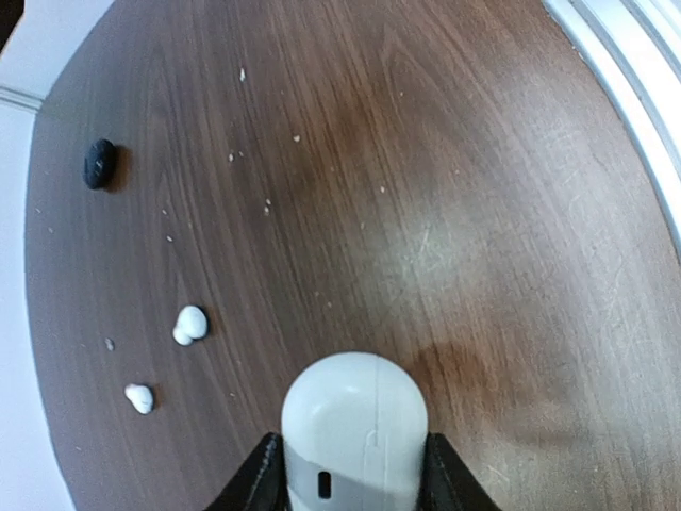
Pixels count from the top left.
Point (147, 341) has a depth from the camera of 9.5 inches.
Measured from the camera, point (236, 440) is 7.9 inches away.
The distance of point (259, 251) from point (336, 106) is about 3.6 inches.
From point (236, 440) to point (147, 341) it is 4.2 inches.
